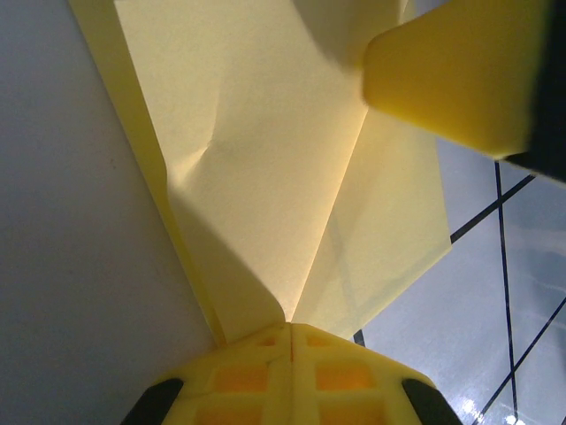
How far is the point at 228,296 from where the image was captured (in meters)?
0.08

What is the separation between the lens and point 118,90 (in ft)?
0.22

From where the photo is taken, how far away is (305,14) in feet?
0.29

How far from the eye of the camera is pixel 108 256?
0.223 feet

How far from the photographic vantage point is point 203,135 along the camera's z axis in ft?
0.25

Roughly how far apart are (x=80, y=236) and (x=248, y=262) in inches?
1.46

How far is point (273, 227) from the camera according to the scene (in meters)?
0.09

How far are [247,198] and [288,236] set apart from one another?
16 millimetres

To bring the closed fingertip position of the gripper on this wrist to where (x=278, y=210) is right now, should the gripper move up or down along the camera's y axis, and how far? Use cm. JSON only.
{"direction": "up", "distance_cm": 3.5}

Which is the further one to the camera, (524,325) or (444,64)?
(524,325)

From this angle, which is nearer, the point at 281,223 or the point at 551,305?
the point at 281,223

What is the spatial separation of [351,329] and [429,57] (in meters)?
0.08

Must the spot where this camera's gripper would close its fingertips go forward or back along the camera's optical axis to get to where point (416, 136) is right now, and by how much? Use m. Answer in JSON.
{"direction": "forward", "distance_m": 0.026}

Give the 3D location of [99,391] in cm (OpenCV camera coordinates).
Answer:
(-3.7, 3.6, 7.0)

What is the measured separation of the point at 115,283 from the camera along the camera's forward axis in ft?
0.23

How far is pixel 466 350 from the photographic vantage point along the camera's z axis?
0.16m

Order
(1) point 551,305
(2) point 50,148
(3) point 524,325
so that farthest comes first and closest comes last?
(1) point 551,305
(3) point 524,325
(2) point 50,148

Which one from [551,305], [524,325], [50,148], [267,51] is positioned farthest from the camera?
[551,305]

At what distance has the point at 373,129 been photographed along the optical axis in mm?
107

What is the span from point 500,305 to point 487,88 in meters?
0.15

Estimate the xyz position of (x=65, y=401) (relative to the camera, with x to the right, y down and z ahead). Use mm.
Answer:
(-41, 36, 66)

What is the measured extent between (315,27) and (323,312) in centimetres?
7.8

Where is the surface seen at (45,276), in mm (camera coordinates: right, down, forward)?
(-42, 11, 62)

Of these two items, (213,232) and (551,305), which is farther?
(551,305)

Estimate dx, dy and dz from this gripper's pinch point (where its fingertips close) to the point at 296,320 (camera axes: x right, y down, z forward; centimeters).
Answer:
(0.3, -0.5, 0.4)

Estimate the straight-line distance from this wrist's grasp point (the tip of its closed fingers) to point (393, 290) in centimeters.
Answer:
4.8

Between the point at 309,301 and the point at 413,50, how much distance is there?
0.222 feet
